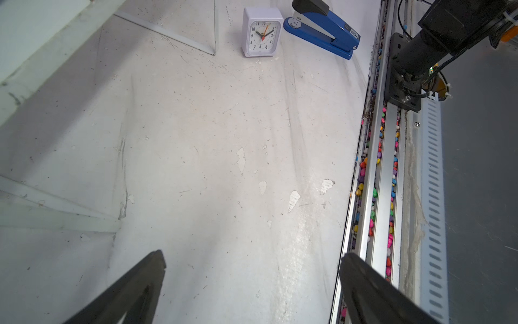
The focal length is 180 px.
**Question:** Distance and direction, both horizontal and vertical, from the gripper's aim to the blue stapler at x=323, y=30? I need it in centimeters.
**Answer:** right 13.7 centimeters; up 14.0 centimeters

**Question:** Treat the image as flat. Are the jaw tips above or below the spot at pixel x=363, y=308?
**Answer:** above

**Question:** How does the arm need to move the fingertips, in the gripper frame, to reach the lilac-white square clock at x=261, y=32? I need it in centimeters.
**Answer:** right 1.1 centimeters; up 12.8 centimeters; forward 29.3 centimeters

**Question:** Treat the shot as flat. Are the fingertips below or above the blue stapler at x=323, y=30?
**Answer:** below

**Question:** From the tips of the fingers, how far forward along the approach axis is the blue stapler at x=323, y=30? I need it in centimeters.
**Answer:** about 37.1 centimeters

